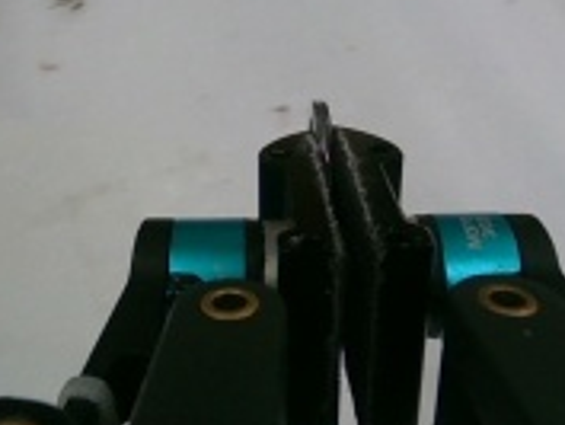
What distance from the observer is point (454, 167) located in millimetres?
343

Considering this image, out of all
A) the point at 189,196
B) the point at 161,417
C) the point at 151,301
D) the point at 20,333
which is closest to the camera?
the point at 161,417

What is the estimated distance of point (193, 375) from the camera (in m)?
0.06

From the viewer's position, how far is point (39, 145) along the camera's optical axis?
35.6 cm

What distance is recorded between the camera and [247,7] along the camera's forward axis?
399mm

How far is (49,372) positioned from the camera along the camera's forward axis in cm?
29.9

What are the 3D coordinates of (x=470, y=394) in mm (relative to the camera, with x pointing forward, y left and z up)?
(70, -18, -18)

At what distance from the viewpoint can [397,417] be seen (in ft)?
0.29

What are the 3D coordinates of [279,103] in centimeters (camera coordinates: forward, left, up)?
(36.5, 0.2, 5.8)

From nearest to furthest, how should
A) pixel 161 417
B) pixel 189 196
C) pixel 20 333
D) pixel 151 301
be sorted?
pixel 161 417 → pixel 151 301 → pixel 20 333 → pixel 189 196

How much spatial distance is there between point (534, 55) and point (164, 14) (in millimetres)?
209

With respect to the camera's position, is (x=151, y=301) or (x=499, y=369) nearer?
(x=499, y=369)

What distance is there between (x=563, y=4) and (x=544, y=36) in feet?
0.09

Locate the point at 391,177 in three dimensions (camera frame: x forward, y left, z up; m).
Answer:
(0.101, -0.016, 0.005)

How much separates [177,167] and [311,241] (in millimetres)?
266

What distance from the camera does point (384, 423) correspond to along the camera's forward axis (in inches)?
3.53

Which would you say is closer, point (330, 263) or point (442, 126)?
point (330, 263)

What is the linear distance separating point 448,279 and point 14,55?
0.36 metres

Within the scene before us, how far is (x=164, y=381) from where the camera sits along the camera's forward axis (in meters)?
0.06

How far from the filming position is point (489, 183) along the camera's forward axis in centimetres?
33.8

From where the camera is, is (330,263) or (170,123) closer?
(330,263)

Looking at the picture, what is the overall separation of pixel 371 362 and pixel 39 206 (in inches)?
11.19

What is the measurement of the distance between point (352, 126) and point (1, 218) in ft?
0.59
